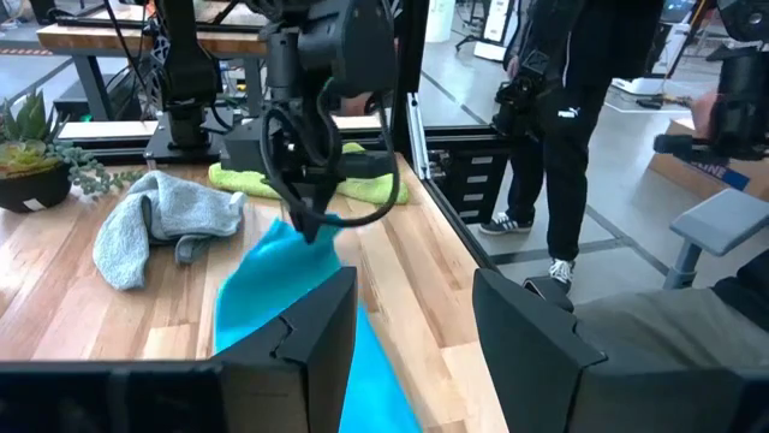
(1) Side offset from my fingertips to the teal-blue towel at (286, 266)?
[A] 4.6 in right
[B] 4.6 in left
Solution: B
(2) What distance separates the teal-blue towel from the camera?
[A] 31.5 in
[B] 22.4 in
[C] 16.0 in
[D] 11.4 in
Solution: C
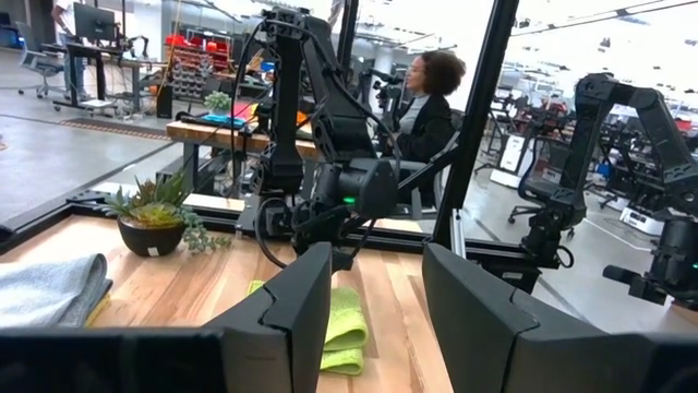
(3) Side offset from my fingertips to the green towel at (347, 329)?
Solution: 0.6 in left
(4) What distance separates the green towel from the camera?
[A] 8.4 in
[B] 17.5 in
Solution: B
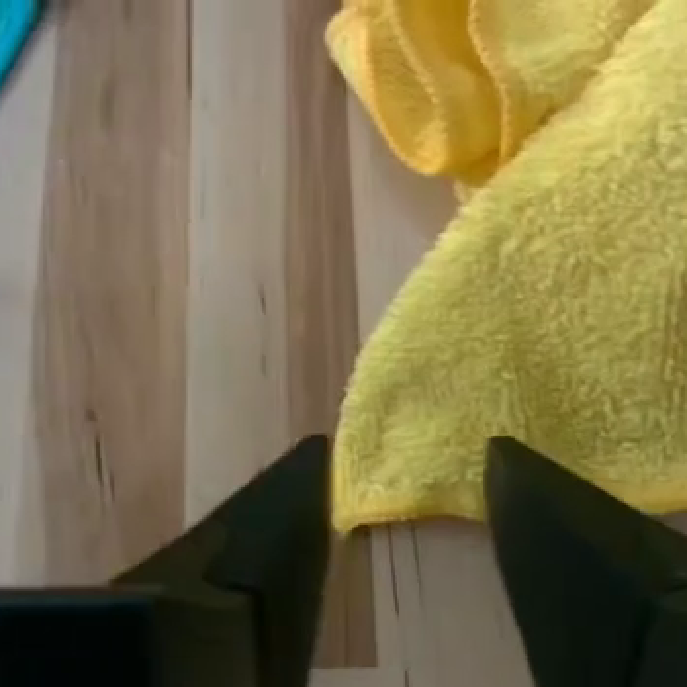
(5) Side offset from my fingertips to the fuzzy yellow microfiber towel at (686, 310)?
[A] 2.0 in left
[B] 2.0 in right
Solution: B
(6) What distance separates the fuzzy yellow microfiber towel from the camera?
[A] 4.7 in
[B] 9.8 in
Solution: A
